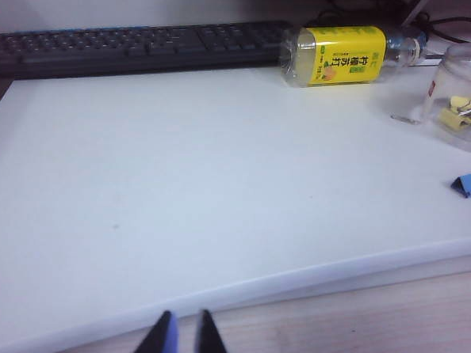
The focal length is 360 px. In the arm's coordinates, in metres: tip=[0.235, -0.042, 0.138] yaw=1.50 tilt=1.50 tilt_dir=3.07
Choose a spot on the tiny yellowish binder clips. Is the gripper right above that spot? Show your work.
Tiny yellowish binder clips: at (457, 111)
Going straight down, the gripper lands: below the image
Error right in the image: about 0.223 m
Error up in the image: about 0.254 m
Image right, in the arm's axes = (cos(yaw), sin(yaw)) = (cos(1.50), sin(1.50)) = (0.071, 0.997)
Image up, in the arm's axes = (-sin(yaw), cos(yaw)) = (-0.997, 0.071)
Move = error right * image right + error up * image up = 0.223 * (0.071, 0.997) + 0.254 * (-0.997, 0.071) = (-0.237, 0.240) m
Goal = tip + move = (0.235, -0.042) + (-0.237, 0.240) = (-0.002, 0.198) m
Distance to move = sqrt((-0.237)^2 + 0.240^2) = 0.337 m
Lined up (within 0.02 m)? 0.337 >= 0.02, so no
